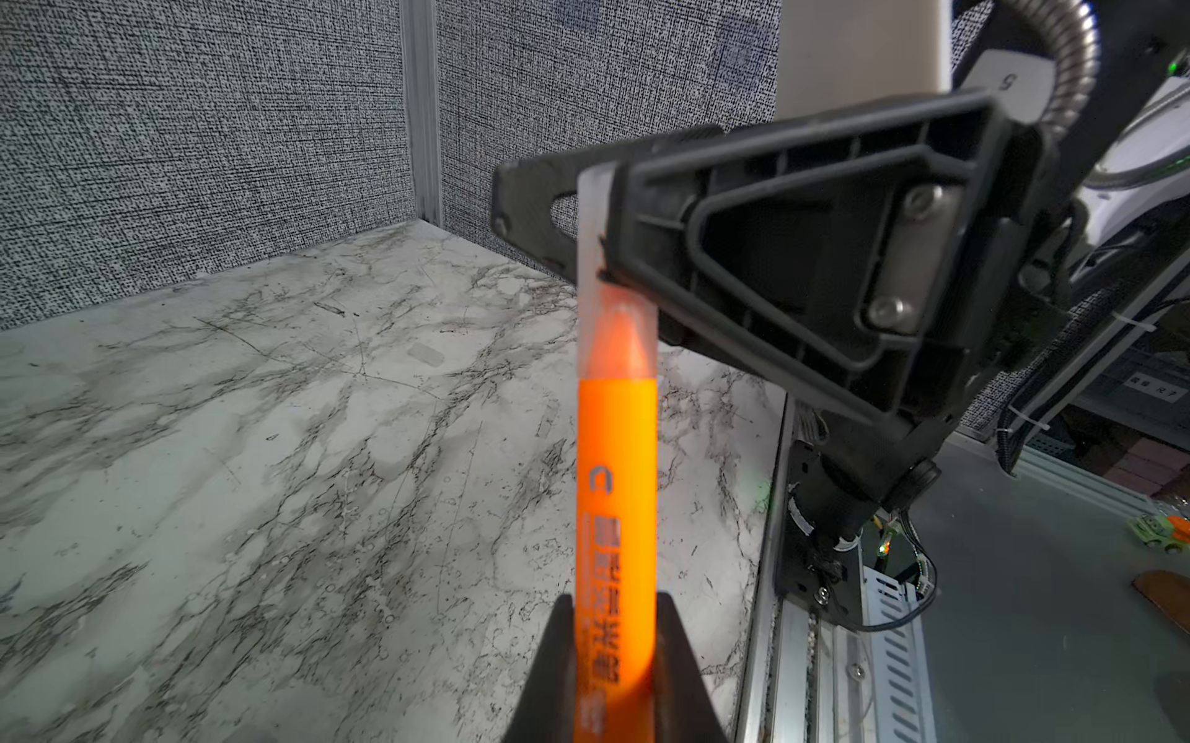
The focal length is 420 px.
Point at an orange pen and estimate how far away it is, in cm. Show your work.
Location: (615, 490)
Edge pixels: (577, 453), (656, 454)
Size in pixels = √((656 − 577)² + (454 − 453)²) = 79 px
True size ≈ 1.4 cm
Depth = focal length × true size / size in pixels = 420 × 1.4 / 79 = 7.4 cm
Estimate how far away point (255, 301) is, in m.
0.49
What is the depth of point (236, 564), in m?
0.28
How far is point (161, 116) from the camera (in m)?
0.46
